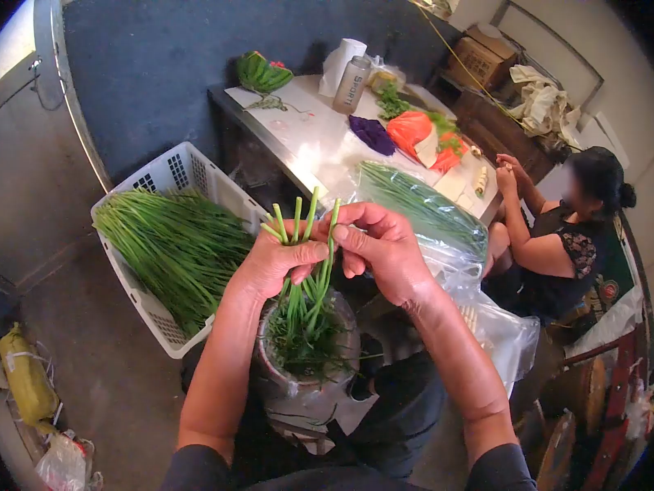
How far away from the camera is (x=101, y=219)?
1.313ft

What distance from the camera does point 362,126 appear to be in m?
0.65

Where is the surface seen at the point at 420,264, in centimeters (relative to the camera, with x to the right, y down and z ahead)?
(9.7, 1.9, 24.8)

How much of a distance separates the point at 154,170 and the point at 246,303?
0.52 meters

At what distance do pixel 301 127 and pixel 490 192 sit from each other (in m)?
0.64

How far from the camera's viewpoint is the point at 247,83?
1.923ft

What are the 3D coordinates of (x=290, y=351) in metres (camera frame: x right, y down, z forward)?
(-0.091, 0.267, 0.588)

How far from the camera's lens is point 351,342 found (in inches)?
24.29

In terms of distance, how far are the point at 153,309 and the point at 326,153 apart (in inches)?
20.19

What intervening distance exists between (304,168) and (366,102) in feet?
1.57

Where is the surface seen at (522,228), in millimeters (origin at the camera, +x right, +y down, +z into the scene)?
(657, -60, 650)

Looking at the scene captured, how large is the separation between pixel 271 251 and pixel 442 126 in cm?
85.6

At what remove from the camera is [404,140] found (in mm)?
637

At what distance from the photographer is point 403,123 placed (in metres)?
0.64

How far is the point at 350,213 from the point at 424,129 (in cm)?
58.1

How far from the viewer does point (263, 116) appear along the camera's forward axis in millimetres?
584

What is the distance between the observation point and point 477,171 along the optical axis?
0.75 meters

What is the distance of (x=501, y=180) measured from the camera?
2.291 feet

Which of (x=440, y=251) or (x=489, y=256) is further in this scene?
(x=489, y=256)
